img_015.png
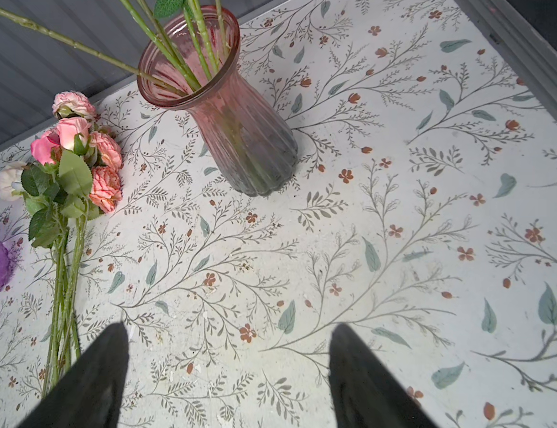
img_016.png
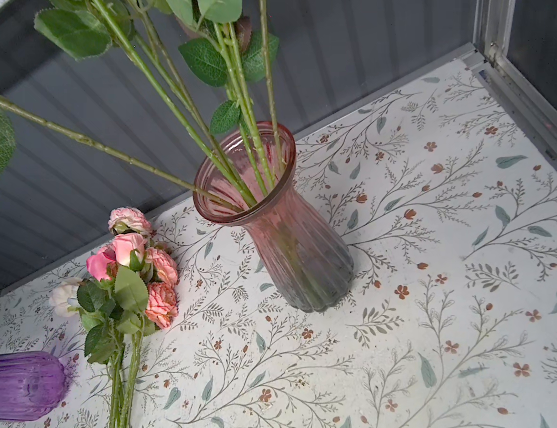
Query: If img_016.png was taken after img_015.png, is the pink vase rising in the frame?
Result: no
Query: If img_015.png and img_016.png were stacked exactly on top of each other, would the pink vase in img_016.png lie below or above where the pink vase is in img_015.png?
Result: below
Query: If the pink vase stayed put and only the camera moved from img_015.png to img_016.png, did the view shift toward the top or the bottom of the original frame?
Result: the top
